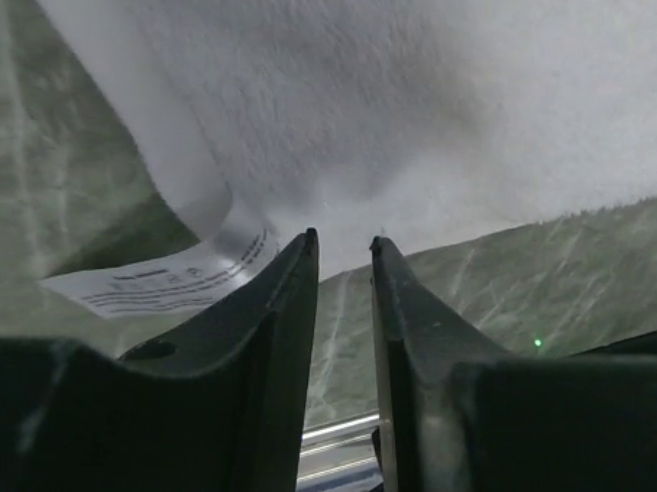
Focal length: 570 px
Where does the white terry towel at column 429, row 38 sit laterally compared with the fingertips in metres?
0.021 metres right
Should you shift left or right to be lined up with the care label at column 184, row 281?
left
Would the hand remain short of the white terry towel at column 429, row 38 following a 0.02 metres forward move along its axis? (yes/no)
yes
